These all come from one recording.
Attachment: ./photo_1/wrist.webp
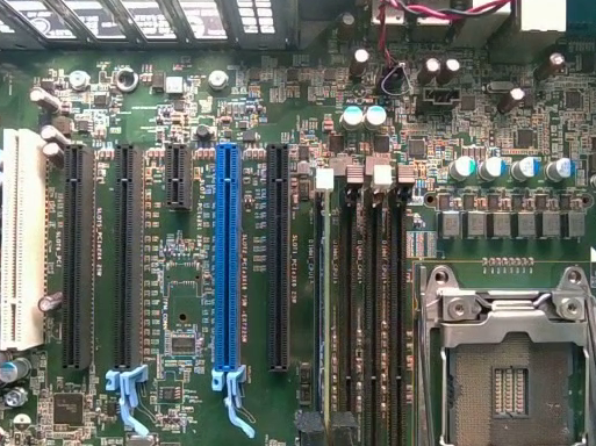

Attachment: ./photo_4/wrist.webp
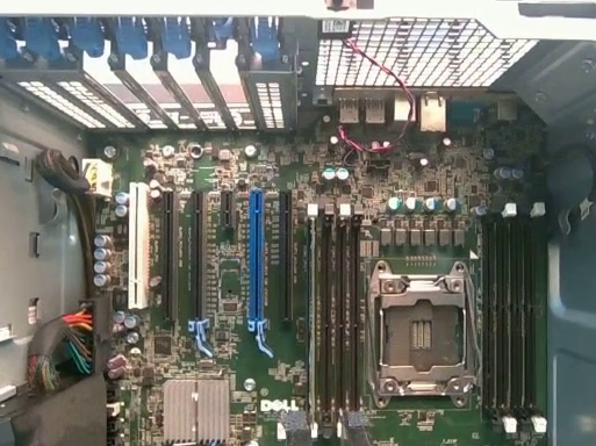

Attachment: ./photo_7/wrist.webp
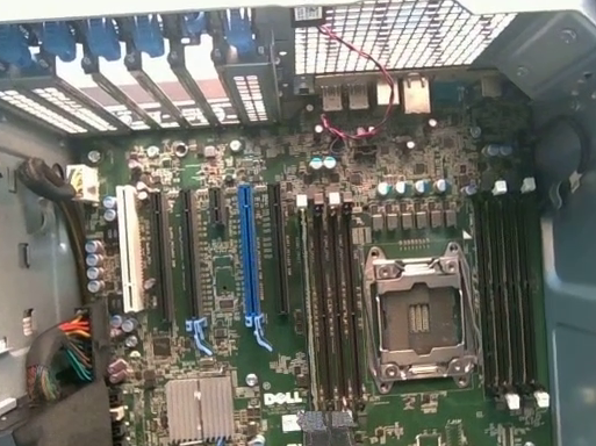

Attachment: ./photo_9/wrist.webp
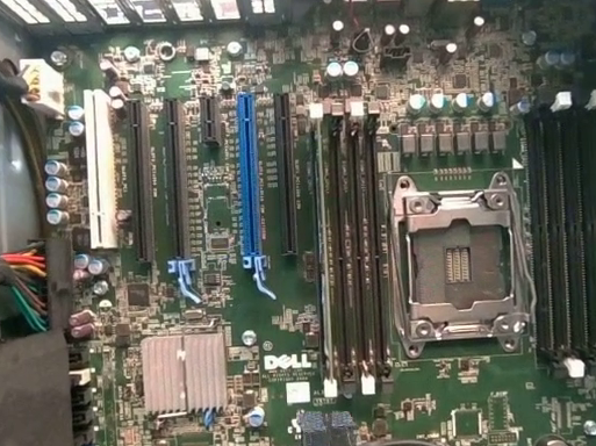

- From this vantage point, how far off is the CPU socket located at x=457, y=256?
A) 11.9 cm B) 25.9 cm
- B
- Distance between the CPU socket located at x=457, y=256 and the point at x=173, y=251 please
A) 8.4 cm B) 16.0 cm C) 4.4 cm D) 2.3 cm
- B
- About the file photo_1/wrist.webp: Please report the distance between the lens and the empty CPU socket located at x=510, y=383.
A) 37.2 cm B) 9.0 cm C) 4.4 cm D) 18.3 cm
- D
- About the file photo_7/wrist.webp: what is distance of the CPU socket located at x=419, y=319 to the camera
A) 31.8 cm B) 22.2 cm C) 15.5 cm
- A
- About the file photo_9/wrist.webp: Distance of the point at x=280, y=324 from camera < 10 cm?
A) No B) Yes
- A
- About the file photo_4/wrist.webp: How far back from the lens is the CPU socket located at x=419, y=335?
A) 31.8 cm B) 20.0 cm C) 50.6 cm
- A
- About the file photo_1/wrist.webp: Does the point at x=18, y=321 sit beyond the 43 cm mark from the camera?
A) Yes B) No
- B
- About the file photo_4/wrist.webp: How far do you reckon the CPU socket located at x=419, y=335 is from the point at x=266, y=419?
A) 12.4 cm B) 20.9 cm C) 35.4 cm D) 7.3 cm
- A
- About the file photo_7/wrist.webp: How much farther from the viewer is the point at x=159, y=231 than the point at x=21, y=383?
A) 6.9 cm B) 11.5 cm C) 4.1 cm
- A
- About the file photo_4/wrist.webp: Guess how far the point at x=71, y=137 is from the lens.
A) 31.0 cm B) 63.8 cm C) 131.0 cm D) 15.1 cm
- A
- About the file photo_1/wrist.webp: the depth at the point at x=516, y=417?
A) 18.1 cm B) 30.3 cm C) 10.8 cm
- A
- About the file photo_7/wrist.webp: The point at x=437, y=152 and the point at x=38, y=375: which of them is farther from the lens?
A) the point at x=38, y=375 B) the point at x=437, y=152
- B
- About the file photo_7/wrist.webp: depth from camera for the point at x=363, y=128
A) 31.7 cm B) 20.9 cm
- A
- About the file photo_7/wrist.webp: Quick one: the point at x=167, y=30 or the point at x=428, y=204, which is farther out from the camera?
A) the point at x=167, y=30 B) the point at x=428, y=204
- B
